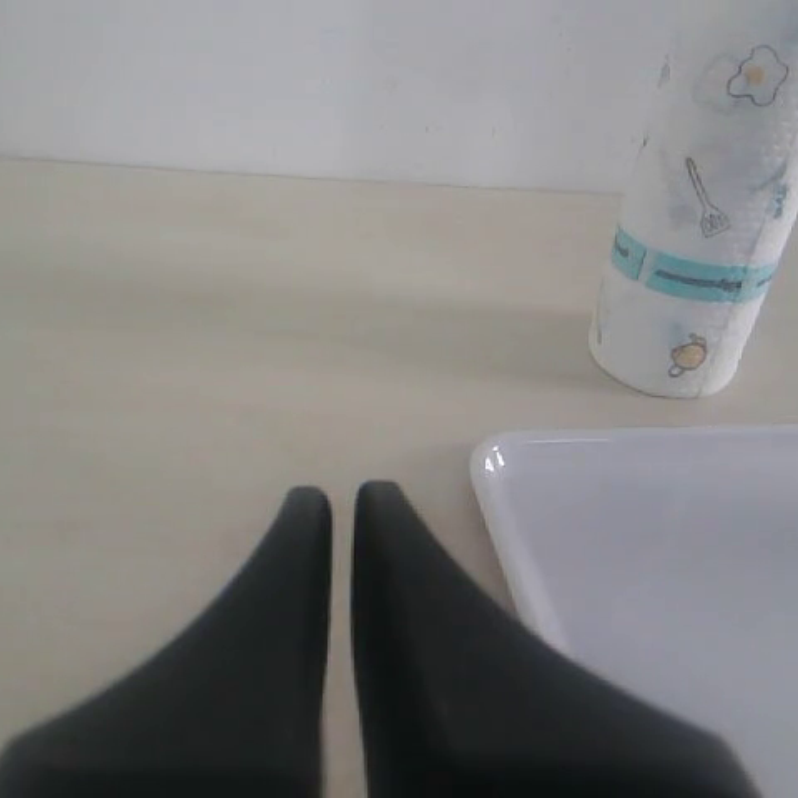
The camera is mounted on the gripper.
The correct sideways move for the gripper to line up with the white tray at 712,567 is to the right.
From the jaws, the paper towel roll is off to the right as seen in the photo.
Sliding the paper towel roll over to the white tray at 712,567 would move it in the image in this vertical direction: down.
